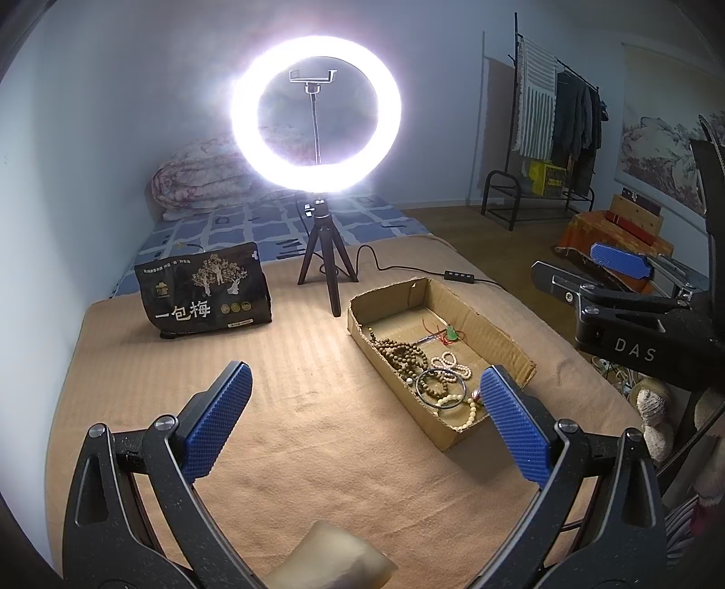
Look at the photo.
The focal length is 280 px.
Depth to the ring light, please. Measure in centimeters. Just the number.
30.9

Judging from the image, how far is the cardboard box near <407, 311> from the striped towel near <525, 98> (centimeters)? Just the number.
190.7

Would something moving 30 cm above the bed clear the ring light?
No.

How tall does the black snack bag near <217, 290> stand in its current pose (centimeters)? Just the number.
13.5

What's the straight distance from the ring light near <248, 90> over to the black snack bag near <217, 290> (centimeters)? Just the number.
32.2

